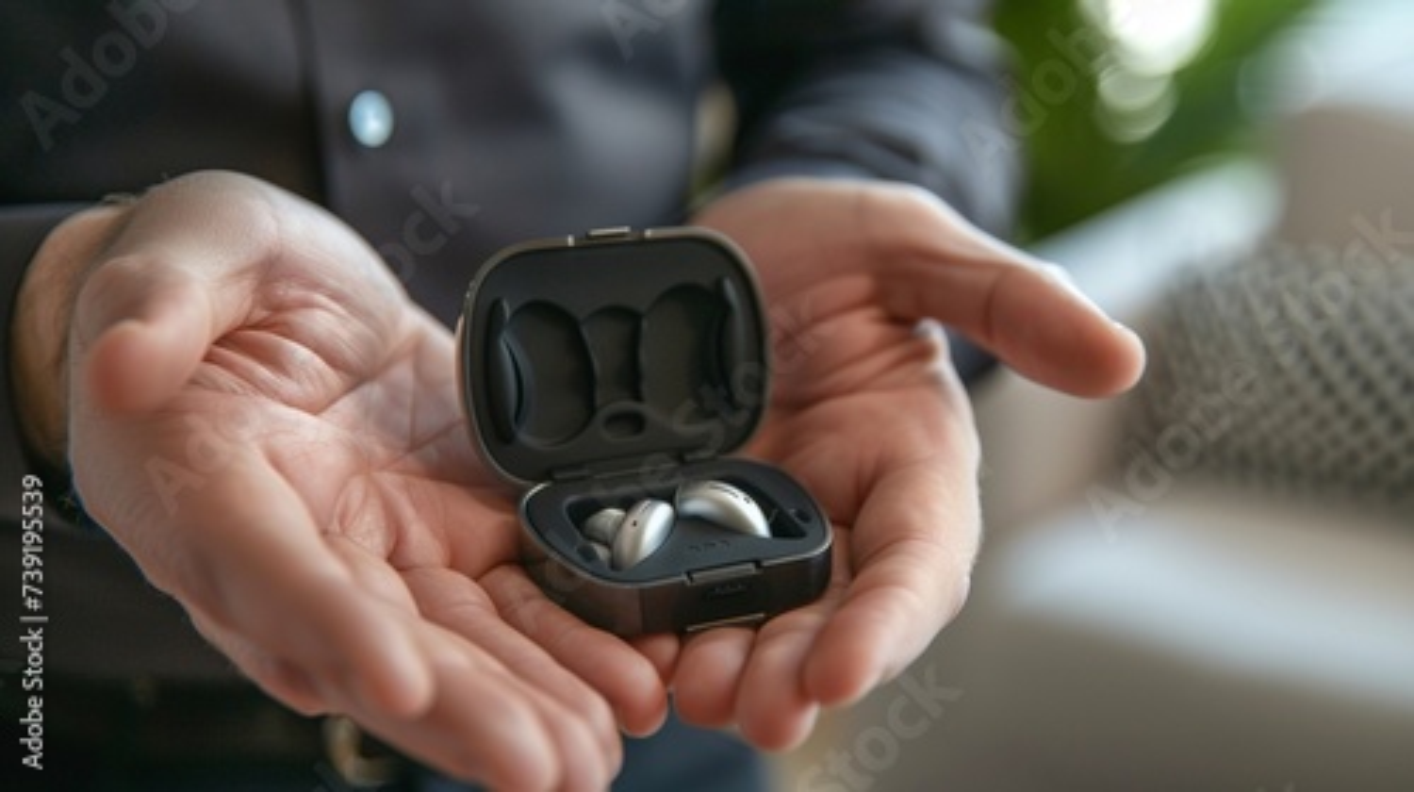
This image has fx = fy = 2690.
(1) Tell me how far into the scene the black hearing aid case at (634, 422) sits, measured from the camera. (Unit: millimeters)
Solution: 659 mm
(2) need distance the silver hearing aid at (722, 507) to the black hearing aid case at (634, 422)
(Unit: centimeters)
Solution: 4.8 cm
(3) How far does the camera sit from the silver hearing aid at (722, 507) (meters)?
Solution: 0.620 m
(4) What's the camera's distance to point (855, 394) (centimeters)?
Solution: 64.7 cm
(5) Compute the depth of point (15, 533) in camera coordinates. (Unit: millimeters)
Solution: 580 mm
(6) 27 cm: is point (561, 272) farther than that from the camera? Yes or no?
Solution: yes
